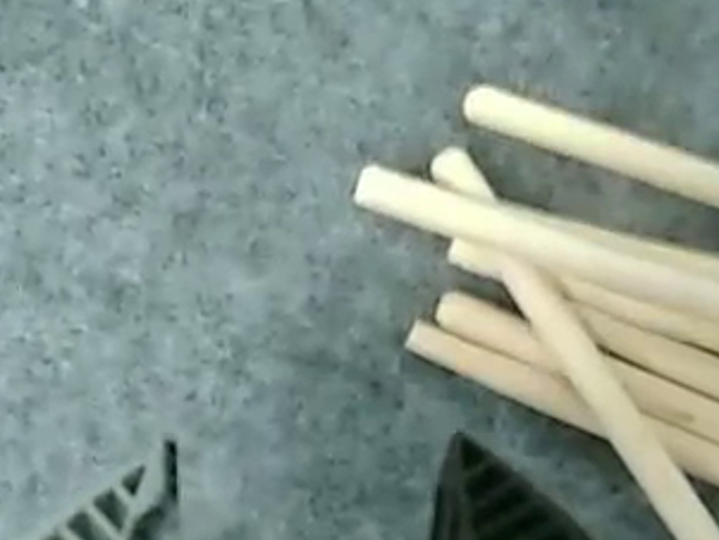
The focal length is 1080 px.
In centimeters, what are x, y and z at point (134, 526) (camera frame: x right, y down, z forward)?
(-2.3, 2.7, 11.1)

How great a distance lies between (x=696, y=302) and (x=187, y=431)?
0.07 m

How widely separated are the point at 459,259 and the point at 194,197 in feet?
0.12

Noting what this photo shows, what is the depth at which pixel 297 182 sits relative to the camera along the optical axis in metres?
0.15

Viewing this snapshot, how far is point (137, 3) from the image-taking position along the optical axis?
15.0 cm

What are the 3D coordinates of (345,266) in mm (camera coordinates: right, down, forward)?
(-2, 0, 153)

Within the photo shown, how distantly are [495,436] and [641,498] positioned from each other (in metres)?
0.02

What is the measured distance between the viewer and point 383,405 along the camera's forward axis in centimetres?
15.4

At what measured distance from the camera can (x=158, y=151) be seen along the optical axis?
151 mm

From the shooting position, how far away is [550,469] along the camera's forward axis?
6.11 inches

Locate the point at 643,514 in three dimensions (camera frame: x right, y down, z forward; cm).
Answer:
(4.0, 3.5, 15.6)

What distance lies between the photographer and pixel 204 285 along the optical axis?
0.497 ft

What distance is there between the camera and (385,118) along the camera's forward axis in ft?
0.50

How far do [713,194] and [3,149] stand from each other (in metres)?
0.10

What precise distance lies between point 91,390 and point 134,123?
0.04 m

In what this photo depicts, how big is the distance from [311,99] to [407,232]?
0.02 meters

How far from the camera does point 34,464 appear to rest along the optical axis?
151 mm

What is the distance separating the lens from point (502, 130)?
15.1cm
